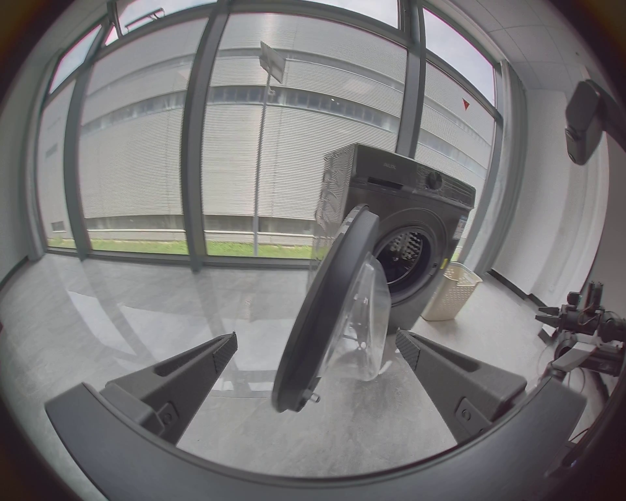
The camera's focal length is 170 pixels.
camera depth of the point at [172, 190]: 38 inches
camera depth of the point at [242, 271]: 48 inches
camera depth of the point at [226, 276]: 44 inches
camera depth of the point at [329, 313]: 7 inches
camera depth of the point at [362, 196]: 18 inches
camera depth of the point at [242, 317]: 33 inches
